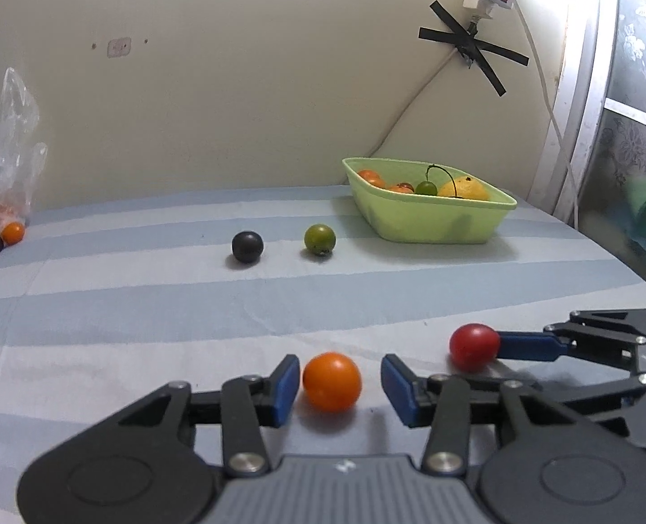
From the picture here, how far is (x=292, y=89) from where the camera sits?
40.0 centimetres

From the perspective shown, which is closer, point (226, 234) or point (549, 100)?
point (226, 234)

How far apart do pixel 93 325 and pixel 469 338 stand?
0.789 feet

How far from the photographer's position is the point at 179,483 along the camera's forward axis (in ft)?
0.160

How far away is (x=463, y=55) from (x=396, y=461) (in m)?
0.538

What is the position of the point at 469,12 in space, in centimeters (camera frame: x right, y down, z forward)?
(21.2, -38.8, 36.8)

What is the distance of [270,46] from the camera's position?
1.185ft

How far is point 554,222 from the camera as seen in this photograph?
0.440 metres

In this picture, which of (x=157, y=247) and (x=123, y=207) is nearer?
(x=157, y=247)

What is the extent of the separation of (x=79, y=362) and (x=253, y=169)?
0.346 m

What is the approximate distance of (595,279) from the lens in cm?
29.2

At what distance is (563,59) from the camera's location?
0.438 metres

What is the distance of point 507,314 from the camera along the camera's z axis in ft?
0.750

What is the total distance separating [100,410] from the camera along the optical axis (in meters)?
0.136

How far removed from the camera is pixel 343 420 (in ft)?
0.494

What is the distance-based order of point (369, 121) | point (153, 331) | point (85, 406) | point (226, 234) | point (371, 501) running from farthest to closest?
point (369, 121)
point (226, 234)
point (153, 331)
point (85, 406)
point (371, 501)

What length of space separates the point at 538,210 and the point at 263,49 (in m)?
0.496

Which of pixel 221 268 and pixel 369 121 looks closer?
pixel 221 268

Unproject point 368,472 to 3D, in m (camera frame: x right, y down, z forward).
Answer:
(0.008, 0.041, 0.056)

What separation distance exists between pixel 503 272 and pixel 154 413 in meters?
0.301

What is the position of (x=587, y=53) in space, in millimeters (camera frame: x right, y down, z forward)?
(488, -415, 391)

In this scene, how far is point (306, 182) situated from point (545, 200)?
48.4cm

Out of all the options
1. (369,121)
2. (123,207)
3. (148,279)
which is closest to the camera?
(148,279)
